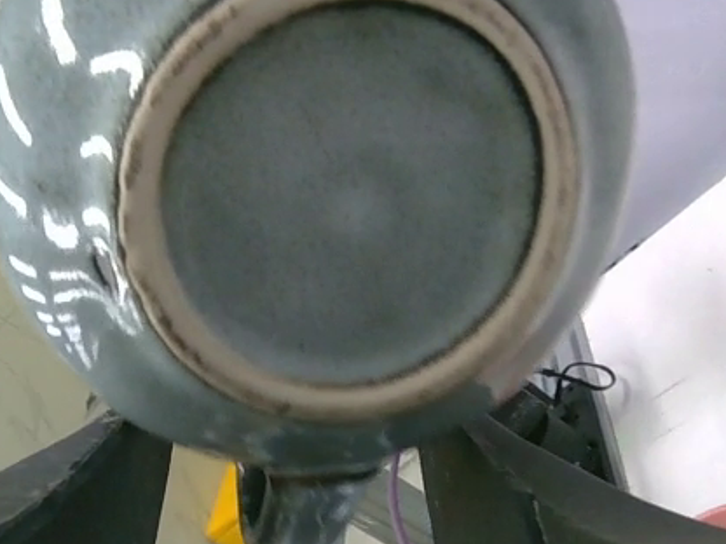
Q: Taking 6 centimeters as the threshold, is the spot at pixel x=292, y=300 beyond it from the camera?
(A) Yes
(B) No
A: (A)
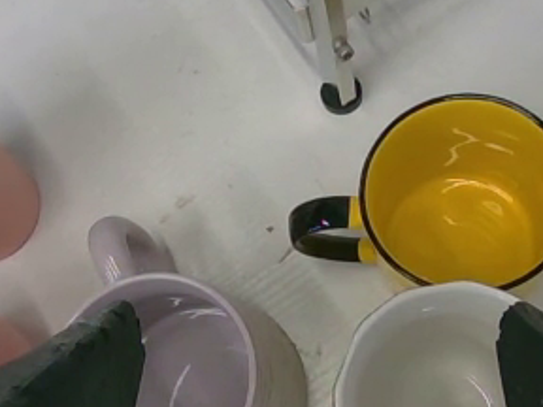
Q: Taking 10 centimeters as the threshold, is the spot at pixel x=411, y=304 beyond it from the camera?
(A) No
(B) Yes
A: (B)
